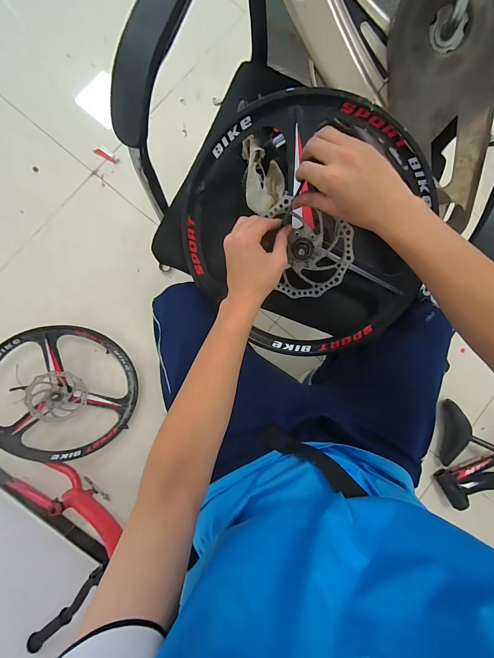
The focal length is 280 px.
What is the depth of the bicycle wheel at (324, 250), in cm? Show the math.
Edges: (309, 87), (309, 355)
Physical span: about 44.1 cm
Apparent span = 355 - 87 = 268 px
Depth = focal length * physical span / apparent span = 280 * 44.1 / 268 = 46.1 cm
